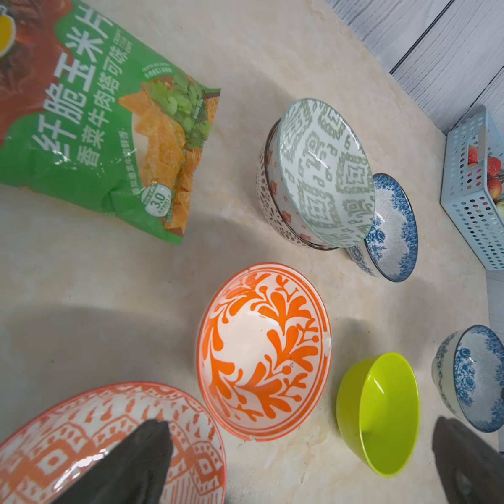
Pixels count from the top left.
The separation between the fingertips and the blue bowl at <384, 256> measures 288 mm.
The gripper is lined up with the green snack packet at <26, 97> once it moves 134 mm to the left and 94 mm up.
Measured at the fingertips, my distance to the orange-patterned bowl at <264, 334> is 151 mm.
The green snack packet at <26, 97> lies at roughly 143 mm from the camera.
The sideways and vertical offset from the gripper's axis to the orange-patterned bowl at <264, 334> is 22 mm to the left and 74 mm down.
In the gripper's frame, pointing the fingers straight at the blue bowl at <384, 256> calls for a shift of 118 mm to the right and 64 mm down.
